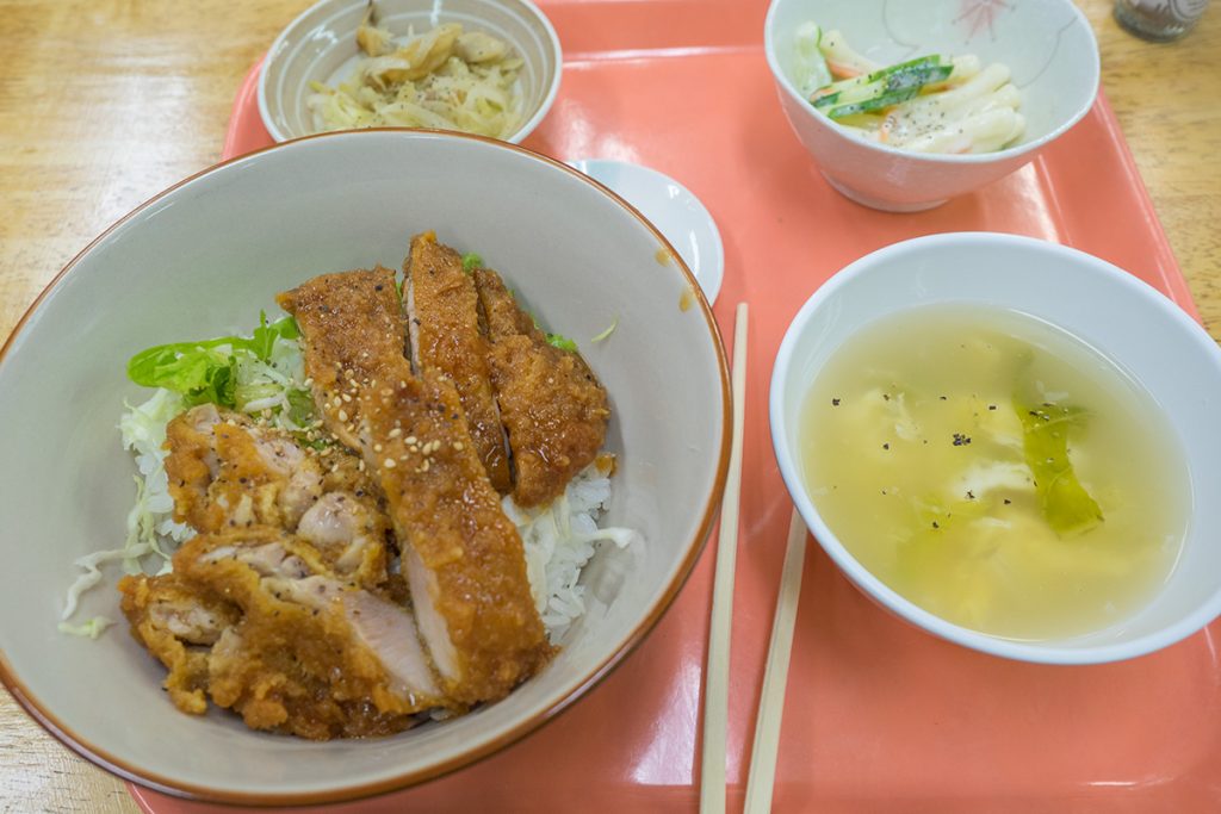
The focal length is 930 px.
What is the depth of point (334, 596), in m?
0.20
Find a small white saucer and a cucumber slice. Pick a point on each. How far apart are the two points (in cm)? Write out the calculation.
Small white saucer: at (667, 215), depth ≈ 31.5 cm
Cucumber slice: at (886, 81), depth ≈ 32.3 cm
Offset in the image plane ≈ 9.1 cm
Depth offset = 32.3 - 31.5 = 0.8 cm
Distance = √(offset in the image plane² + depth offset²) = √(9.1² + 0.8²) = 9.1 cm
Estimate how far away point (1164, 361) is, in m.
0.25
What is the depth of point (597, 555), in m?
0.24
